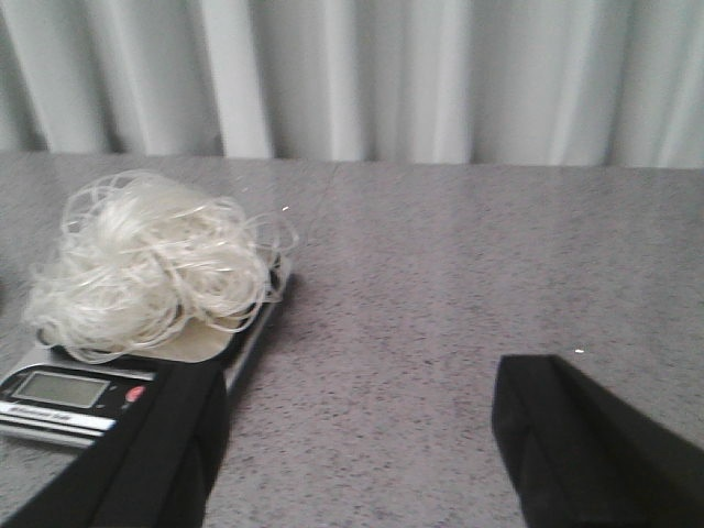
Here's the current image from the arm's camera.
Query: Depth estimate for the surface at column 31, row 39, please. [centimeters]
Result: 67.7 centimeters
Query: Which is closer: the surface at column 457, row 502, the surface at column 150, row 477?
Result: the surface at column 150, row 477
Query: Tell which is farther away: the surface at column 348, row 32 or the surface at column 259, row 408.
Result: the surface at column 348, row 32
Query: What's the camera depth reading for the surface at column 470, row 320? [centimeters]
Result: 41.8 centimeters
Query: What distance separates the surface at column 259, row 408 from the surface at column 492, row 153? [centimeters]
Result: 47.6 centimeters
